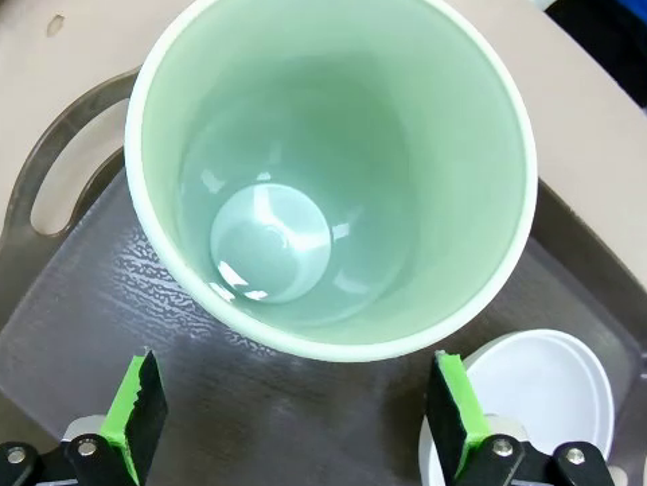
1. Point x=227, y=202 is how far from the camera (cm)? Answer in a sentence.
Along the camera's viewing axis, point x=227, y=202 is 22.9 cm out.
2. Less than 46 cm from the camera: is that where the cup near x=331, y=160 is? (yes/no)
Yes
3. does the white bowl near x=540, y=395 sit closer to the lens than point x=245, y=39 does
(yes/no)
No
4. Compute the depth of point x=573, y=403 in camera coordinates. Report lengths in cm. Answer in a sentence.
Point x=573, y=403 sits 23.9 cm from the camera.
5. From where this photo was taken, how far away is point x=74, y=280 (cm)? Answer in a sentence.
Point x=74, y=280 appears at a camera distance of 22.7 cm.
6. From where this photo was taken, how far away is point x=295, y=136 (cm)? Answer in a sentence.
Point x=295, y=136 is at a depth of 18.4 cm.
